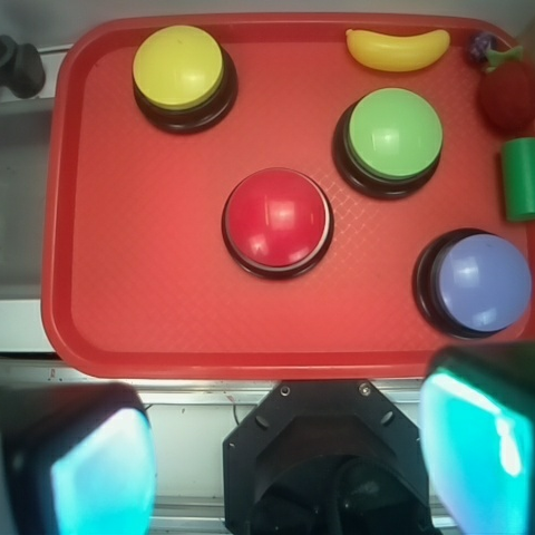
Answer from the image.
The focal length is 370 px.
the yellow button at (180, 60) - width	7.0 centimetres
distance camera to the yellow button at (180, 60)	27.1 centimetres
